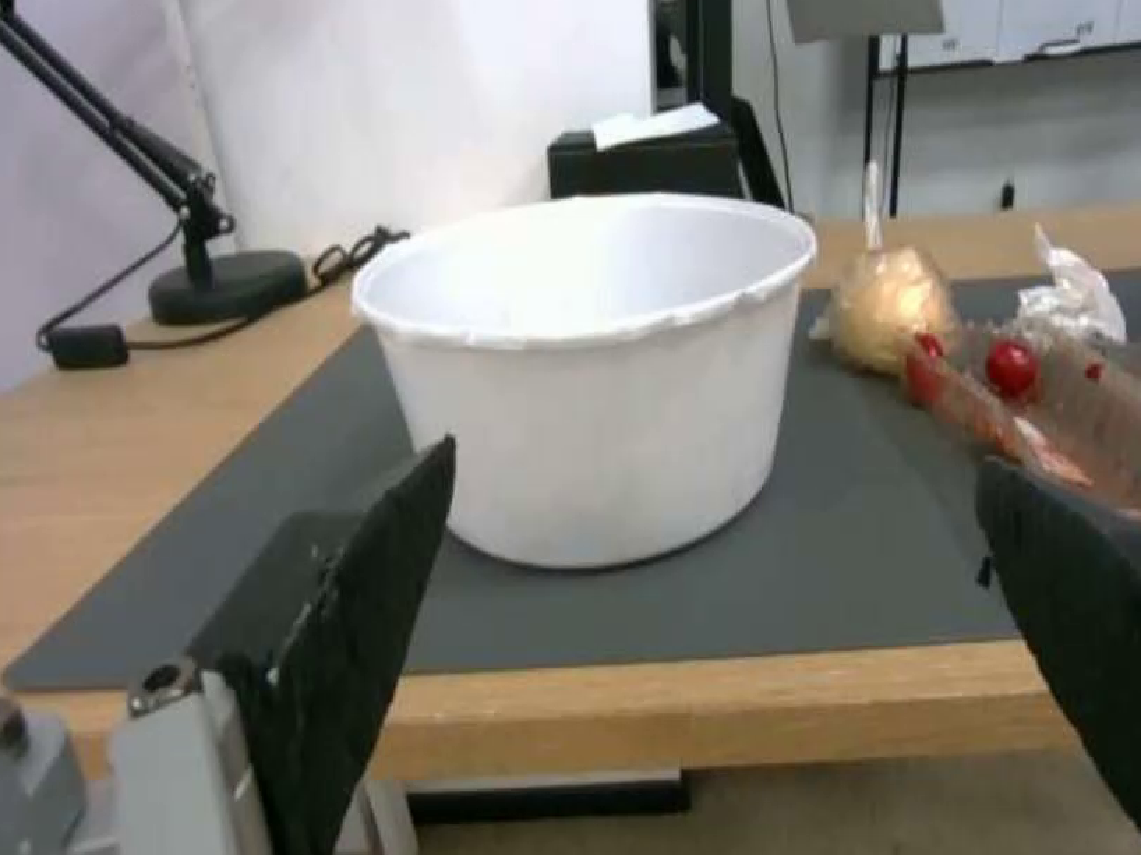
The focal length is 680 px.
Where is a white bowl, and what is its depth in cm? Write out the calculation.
Pixel: (640, 427)
Edges: (402, 408), (788, 353)
Size in pixels = sqrt((788 - 402)^2 + (408 - 353)^2) = 390 px
Actual size: about 17.9 cm
Distance = focal length * actual size / size in pixels = 680 * 17.9 / 390 = 31.2 cm
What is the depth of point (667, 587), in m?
0.317
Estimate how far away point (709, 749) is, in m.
0.271
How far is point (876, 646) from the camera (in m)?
0.278
